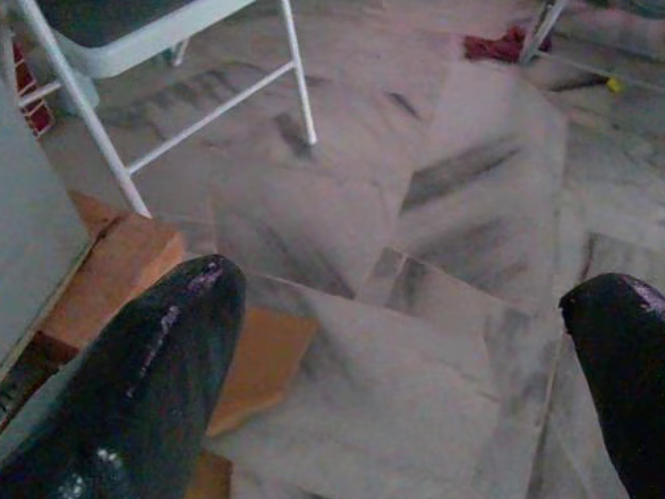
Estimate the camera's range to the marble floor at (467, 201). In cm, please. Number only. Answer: 107.0
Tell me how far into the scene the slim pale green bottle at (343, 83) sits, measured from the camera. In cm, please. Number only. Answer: No slim pale green bottle in view.
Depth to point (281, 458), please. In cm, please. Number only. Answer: 77.3
